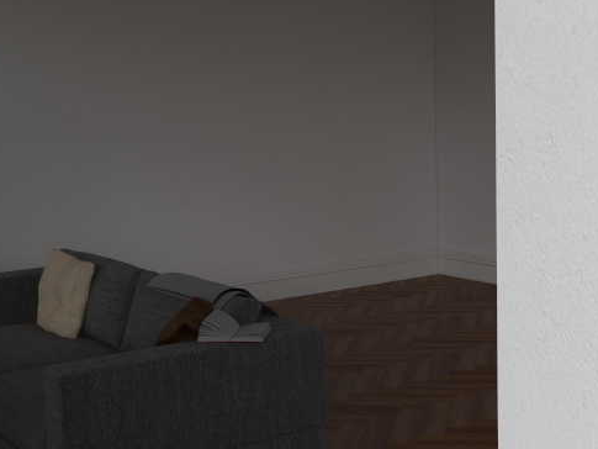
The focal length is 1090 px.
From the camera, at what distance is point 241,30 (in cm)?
857

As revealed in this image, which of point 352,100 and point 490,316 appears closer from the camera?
point 490,316

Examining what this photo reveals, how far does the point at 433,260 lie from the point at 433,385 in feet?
12.2

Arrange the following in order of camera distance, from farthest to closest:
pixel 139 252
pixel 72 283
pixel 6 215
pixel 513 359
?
1. pixel 139 252
2. pixel 6 215
3. pixel 72 283
4. pixel 513 359

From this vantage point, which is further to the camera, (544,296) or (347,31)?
(347,31)

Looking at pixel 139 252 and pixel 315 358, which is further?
pixel 139 252

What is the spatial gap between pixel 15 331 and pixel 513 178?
5770 mm

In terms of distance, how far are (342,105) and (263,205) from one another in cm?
112

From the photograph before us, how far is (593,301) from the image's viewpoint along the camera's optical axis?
74 cm

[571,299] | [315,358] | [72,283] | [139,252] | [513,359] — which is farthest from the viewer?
[139,252]

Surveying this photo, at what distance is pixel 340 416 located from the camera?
569cm

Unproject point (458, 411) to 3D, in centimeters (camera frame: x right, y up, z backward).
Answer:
(84, -98, -570)

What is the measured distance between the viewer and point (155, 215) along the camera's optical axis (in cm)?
829

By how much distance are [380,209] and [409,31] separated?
1.56 m

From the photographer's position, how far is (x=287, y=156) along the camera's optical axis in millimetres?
8904

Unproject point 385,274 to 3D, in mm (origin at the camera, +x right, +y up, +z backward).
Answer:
(758, -439, -9554)

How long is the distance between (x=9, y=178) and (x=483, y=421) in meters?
3.87

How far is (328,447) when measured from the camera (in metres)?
5.21

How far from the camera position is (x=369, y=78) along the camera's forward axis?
30.5ft

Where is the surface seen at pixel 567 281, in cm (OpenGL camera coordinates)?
(19, -4, -75)

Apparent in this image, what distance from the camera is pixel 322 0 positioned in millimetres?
8962

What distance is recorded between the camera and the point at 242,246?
8737mm

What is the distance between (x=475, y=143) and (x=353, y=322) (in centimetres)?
227
